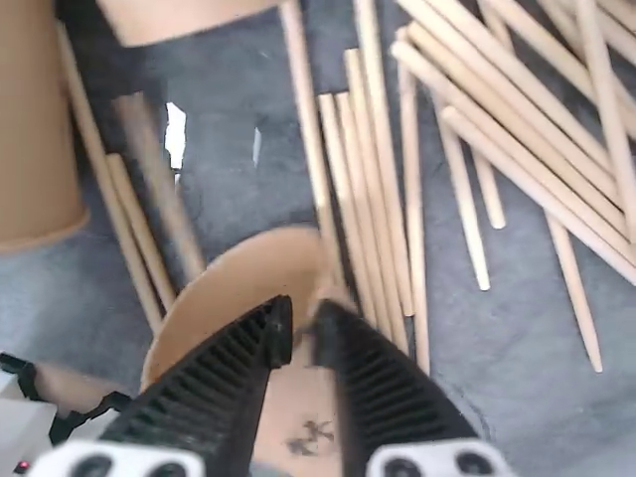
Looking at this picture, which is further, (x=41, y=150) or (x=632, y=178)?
(x=632, y=178)

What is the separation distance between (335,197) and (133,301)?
10.4cm

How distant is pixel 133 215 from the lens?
0.591ft

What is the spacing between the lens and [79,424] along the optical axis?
235 mm

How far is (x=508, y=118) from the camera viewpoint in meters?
0.16

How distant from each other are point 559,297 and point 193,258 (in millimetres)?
161

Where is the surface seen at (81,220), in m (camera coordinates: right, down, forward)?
(-0.077, -0.004, 0.152)

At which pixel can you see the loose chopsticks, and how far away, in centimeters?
(504, 112), 15.5 centimeters

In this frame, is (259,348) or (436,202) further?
(436,202)

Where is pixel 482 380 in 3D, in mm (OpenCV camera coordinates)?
(83, 72, 221)

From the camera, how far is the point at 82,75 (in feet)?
0.53

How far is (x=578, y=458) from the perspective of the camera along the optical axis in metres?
0.24

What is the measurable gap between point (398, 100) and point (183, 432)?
0.13 metres

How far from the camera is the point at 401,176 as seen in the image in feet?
0.58

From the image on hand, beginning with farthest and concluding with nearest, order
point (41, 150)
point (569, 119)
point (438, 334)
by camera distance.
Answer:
point (438, 334), point (569, 119), point (41, 150)

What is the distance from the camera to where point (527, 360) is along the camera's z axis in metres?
0.21

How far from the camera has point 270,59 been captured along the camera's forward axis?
0.16 metres

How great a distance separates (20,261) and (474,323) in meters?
0.20
